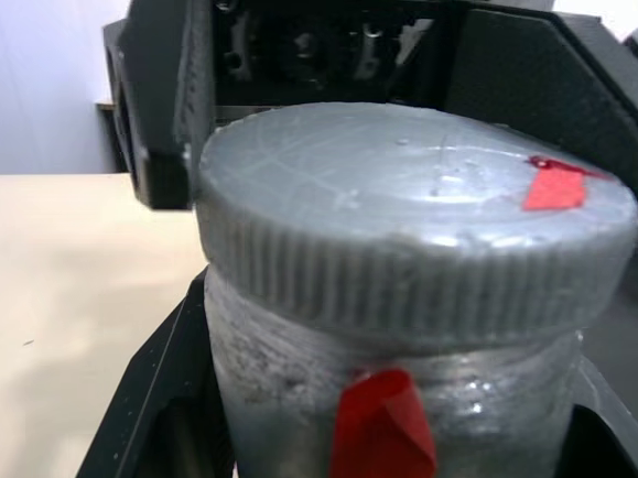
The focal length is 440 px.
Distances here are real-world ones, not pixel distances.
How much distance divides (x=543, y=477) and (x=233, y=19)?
98 mm

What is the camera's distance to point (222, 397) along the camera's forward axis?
0.212 feet

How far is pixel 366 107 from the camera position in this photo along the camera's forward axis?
0.075 metres

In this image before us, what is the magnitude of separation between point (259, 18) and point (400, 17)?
29 mm

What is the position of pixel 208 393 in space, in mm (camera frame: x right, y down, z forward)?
(-16, 23, 63)

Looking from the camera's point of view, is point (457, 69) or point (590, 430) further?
point (457, 69)

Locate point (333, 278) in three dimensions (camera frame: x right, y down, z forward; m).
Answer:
(0.002, 0.005, 0.054)

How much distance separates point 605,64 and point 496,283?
0.037 m

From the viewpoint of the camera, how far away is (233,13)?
88 mm

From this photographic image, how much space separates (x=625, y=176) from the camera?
0.061m

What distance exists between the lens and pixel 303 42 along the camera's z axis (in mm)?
94

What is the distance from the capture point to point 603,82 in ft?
0.201

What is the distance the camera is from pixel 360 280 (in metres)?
0.053

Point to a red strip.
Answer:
(379, 434)

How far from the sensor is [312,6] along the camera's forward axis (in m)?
0.089

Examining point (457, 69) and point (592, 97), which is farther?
point (457, 69)
